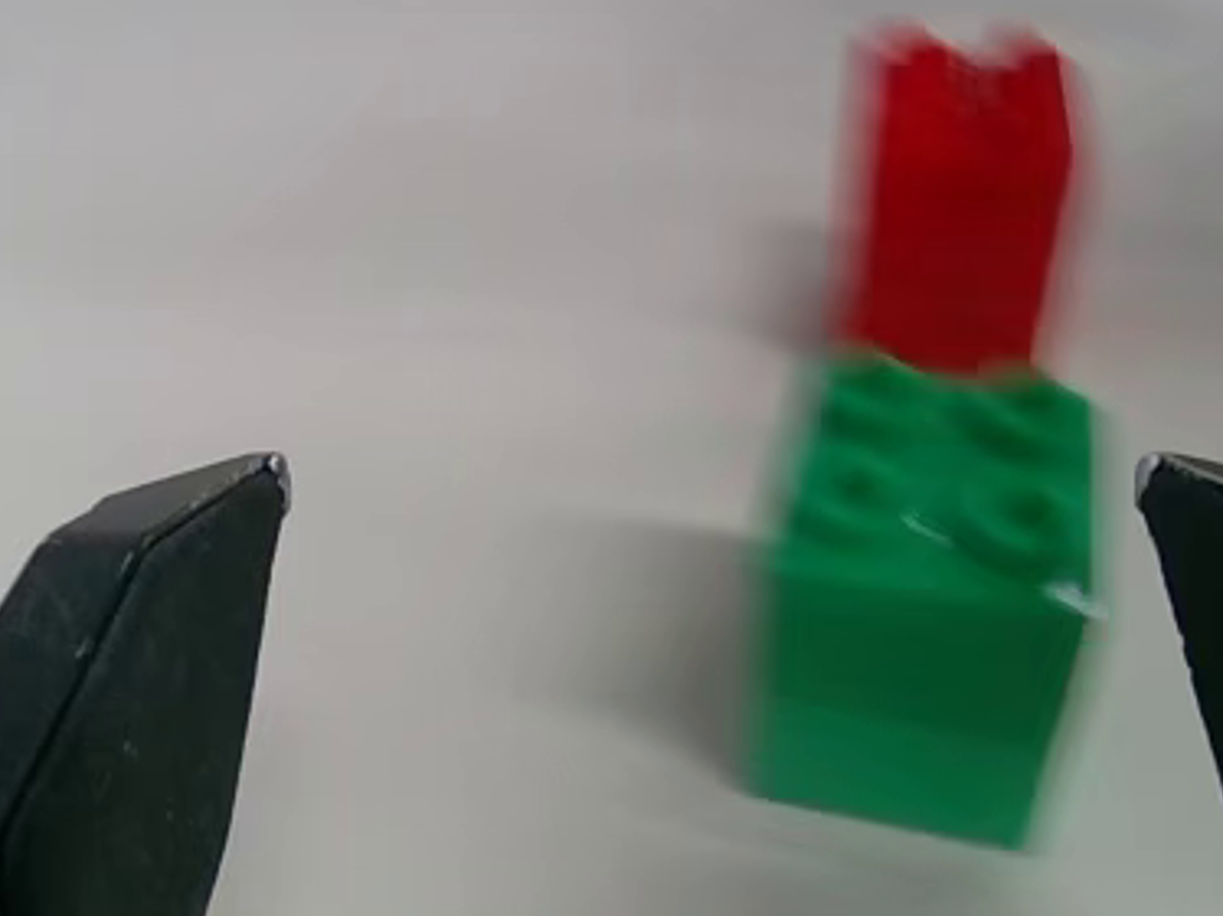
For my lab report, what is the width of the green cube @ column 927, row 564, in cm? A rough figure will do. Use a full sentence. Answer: In reality, the green cube @ column 927, row 564 is 3 cm wide.
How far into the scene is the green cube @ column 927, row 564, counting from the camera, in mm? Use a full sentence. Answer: The green cube @ column 927, row 564 has a depth from the camera of 114 mm.
